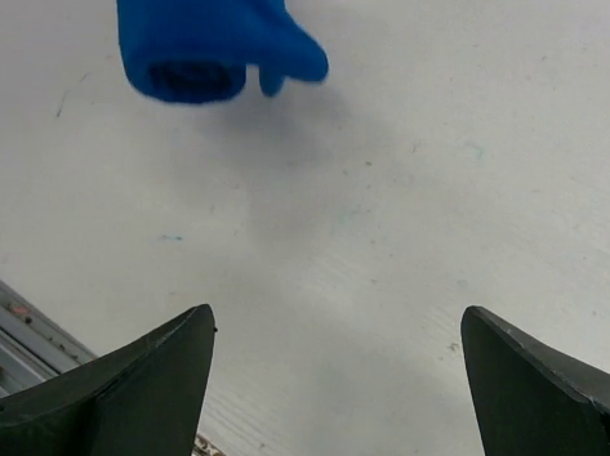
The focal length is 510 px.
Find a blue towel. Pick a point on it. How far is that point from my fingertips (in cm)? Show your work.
Where the fingertips would meet: pixel (337, 320), depth ≈ 14.9 cm
Blue towel: pixel (200, 5), depth ≈ 21.6 cm
Ahead = object depth - fingertip depth = 21.6 - 14.9 = 6.7 cm
Right of the fingertips ≈ -5.9 cm
Down from the fingertips ≈ -12.7 cm
Total distance = sqrt(ahead^2 + right^2 + down^2) = sqrt(6.7^2 + (-5.9)^2 + (-12.7)^2) = 15.5 cm
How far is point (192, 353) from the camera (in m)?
0.129
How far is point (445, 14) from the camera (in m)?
0.347
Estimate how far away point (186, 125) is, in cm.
34.6
